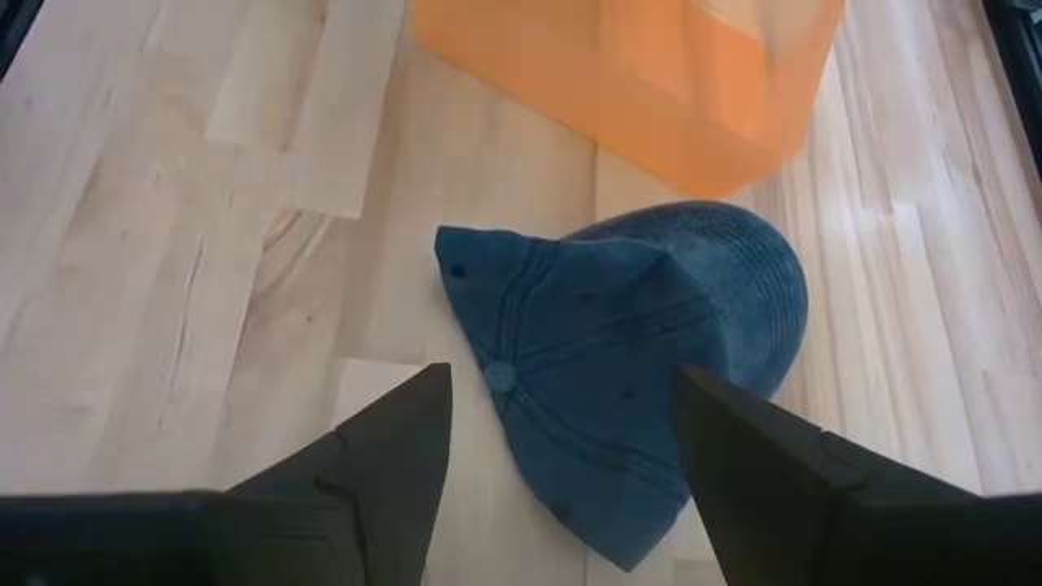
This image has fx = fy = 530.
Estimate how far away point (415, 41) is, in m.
0.358
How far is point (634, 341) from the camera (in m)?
0.262
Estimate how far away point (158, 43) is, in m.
0.321
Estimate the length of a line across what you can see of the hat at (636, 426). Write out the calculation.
Real span: about 18.1 cm
Edges: (616, 219), (649, 549)
Span in the image = sqrt((649 - 616)^2 + (549 - 219)^2) = 332 px
